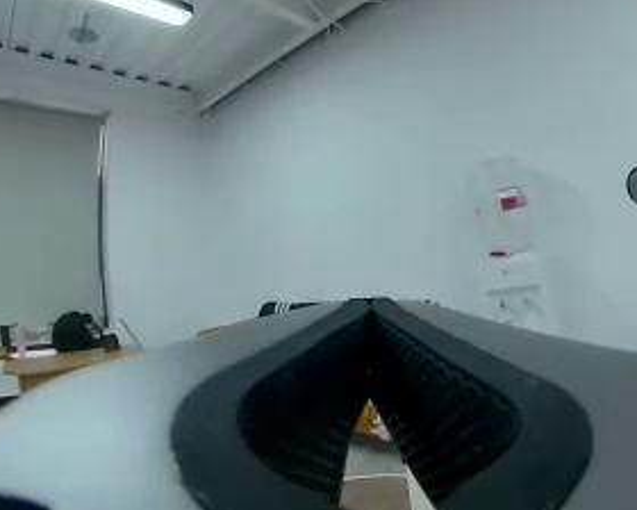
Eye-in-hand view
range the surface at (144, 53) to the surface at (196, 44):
0.50 m
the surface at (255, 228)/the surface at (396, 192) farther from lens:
The surface at (255, 228)
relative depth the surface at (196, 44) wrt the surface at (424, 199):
0.56 m
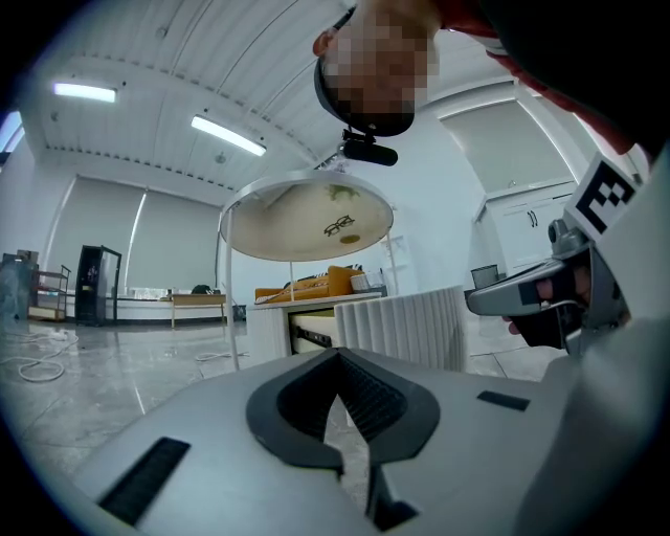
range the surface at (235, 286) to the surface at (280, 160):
2.66 m
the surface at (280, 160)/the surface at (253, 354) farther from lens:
The surface at (280, 160)
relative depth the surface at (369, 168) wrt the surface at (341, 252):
1.32 m
